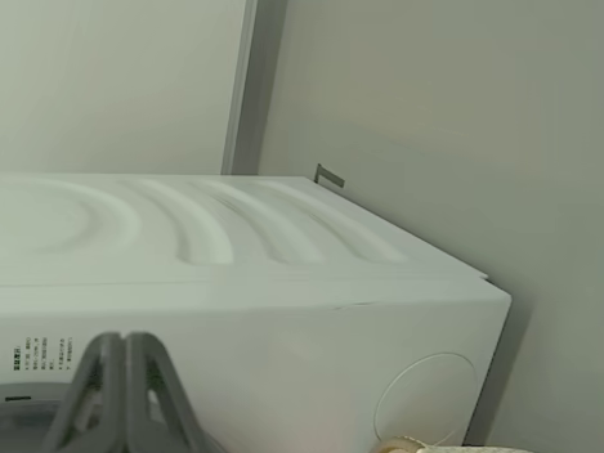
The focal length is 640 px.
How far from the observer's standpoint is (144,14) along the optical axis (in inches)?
36.06

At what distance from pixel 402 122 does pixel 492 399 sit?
0.29 metres

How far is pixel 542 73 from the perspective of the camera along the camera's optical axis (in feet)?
1.73

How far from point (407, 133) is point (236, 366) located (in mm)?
358

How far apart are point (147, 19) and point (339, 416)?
660mm

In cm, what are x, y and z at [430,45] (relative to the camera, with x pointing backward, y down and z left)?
(-65.2, -15.4, -10.4)

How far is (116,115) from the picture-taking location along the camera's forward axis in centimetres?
93.1

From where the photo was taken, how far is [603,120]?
48.5 centimetres

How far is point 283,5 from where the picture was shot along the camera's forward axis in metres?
0.96

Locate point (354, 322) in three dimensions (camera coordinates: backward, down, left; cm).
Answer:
(-46.0, 6.5, -3.5)

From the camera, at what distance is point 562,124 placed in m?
0.52

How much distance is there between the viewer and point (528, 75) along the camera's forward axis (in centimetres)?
54.2

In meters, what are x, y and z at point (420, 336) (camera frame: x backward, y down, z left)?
(-0.483, 0.078, -0.080)

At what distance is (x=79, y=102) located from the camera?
90.2cm

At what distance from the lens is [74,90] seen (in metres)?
0.90
